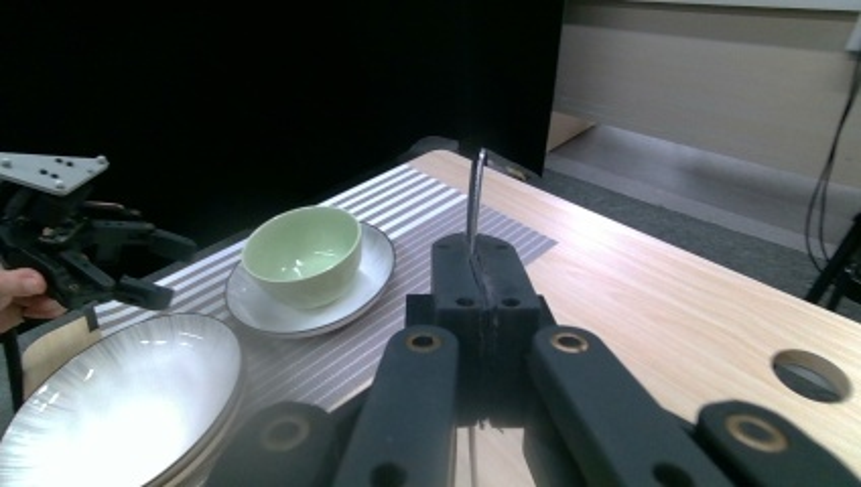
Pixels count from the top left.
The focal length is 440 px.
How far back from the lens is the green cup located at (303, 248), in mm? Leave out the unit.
498
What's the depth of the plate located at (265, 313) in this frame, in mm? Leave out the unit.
458
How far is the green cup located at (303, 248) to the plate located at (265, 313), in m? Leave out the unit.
0.083
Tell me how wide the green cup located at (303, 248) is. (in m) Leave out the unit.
0.119
